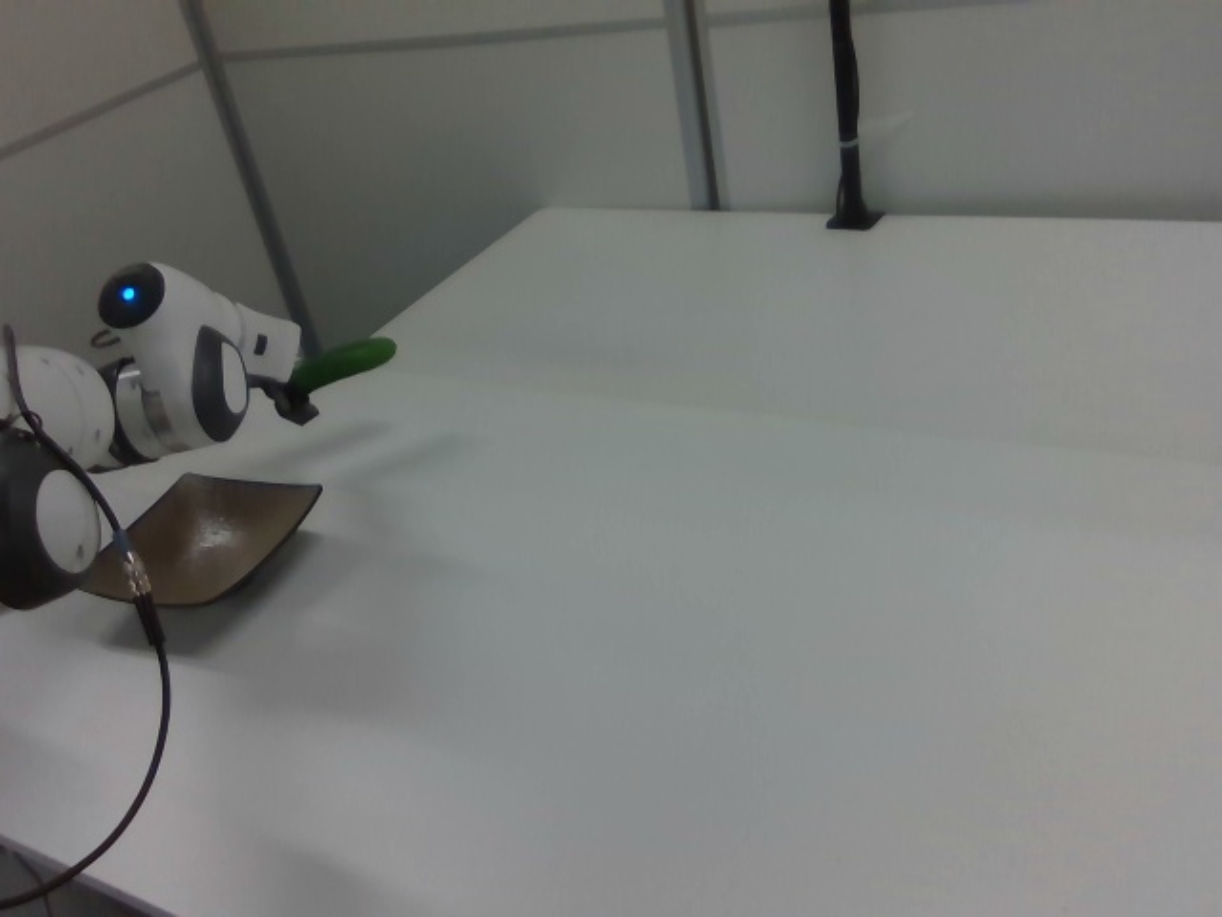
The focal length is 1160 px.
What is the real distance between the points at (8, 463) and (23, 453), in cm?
1.7
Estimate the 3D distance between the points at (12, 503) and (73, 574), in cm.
6.1
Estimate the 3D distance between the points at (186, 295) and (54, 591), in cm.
44.0
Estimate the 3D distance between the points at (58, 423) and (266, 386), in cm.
46.6
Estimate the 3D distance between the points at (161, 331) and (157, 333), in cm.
0.4
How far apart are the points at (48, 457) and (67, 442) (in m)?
0.106
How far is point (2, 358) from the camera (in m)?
0.840
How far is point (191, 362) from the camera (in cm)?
110.4
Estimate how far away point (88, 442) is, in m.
0.886
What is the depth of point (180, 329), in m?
1.098
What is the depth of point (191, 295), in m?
1.118
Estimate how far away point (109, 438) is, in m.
0.912
